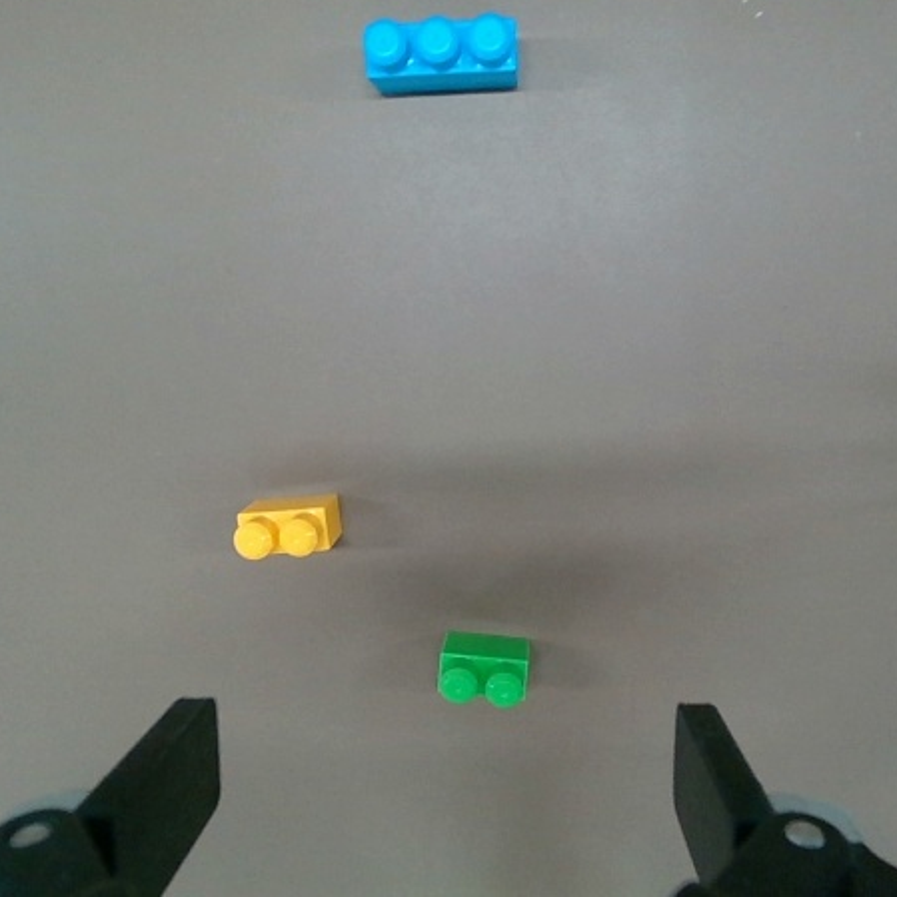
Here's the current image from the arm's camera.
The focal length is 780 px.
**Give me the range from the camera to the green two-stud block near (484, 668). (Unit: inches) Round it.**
Its depth is about 21 in.

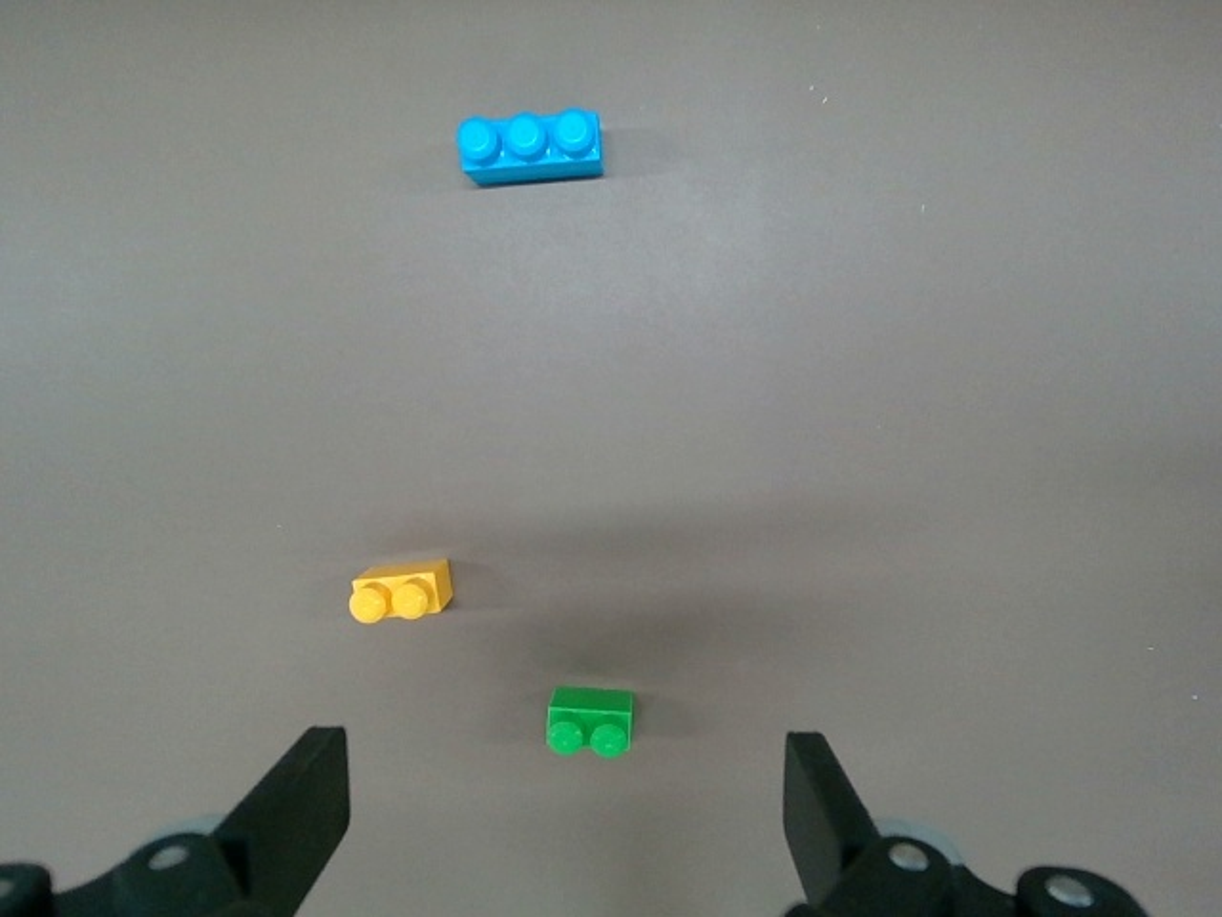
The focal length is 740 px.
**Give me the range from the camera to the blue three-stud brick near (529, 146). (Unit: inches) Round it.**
Its depth is about 19 in.

